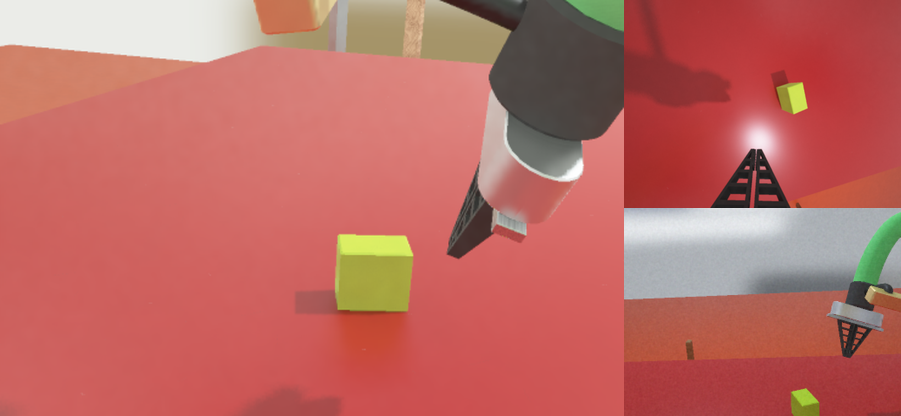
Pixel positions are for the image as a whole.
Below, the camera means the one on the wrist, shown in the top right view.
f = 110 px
Query: Where along the depth axis is the block at (792, 97), counting from the camera? No need to be exact. Write numbers in words.
Result: two hundred one millimetres
Query: Let me know the depth of the spot at (821, 60). No need to be exact. Write numbers in words.
Result: two hundred sixty-seven millimetres
Query: How far is the spot at (721, 145) from where the picture was taken? No need to be exact. Write numbers in words.
Result: two hundred twenty-one millimetres
Query: The spot at (883, 93) is how far from the block at (792, 97)? No need to be exact. Write numbers in words.
Result: three hundred ninety-one millimetres
Query: How far back from the lens is the spot at (768, 67)? No need to be exact. Write numbers in words.
Result: two hundred twenty-eight millimetres
Query: I need the actual distance from the spot at (768, 67) to the spot at (632, 94), not the on-screen one. No need to be exact. Write numbers in words.
Result: two hundred thirty millimetres
Query: From the camera's point of view, which is nearer: the spot at (632, 94) or the spot at (851, 17)?
Result: the spot at (632, 94)
